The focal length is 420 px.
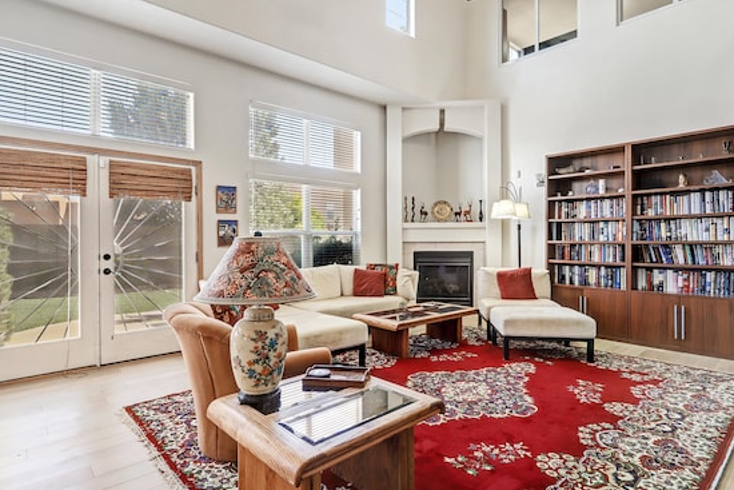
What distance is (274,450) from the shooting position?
1469 millimetres

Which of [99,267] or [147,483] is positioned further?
[99,267]

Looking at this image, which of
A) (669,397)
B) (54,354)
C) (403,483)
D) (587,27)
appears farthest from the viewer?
(587,27)

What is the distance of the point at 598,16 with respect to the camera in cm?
553

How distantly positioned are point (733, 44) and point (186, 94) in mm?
5961

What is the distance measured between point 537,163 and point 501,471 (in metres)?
4.95

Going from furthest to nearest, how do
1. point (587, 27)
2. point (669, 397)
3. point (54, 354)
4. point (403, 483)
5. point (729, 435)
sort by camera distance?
point (587, 27) > point (54, 354) > point (669, 397) > point (729, 435) > point (403, 483)

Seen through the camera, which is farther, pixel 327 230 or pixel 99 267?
pixel 327 230

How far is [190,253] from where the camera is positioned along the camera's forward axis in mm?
4692

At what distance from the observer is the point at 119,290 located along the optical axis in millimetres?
4231

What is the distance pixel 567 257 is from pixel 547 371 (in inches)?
91.4

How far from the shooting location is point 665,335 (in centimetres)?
463

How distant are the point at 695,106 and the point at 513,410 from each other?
4.22m

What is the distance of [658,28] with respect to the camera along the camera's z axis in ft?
16.4

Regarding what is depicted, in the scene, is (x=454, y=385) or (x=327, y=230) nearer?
(x=454, y=385)

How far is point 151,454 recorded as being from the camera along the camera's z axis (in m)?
2.40

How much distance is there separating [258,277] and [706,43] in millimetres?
5657

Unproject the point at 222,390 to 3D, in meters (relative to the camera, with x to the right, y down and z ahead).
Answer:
(-0.75, 0.75, 2.19)

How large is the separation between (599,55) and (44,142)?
639cm

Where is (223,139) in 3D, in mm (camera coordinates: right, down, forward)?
(-1698, -1248, 4956)

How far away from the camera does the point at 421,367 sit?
3894 millimetres

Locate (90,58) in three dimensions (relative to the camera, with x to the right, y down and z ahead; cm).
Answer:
(-265, -179, 401)

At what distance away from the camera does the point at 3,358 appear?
3.61 meters
